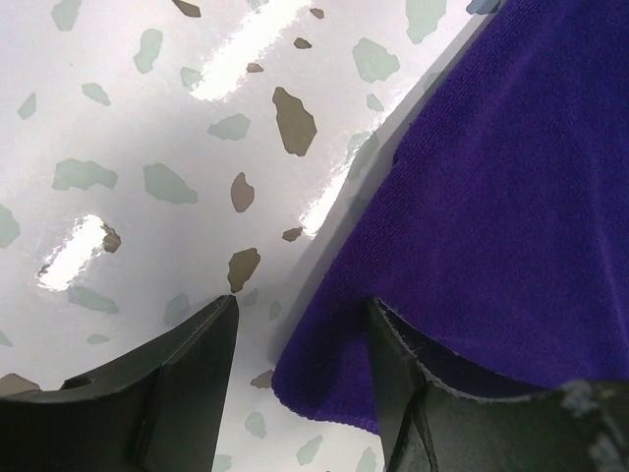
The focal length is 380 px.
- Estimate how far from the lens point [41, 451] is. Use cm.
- It's roughly 4.8 cm from the lens.
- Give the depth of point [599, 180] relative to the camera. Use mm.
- Its depth is about 188 mm.
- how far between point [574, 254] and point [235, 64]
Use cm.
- It comes to 18.4 cm.
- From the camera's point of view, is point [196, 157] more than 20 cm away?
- no
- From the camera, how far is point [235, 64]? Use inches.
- Approximately 5.1 in.
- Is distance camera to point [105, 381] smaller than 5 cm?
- no
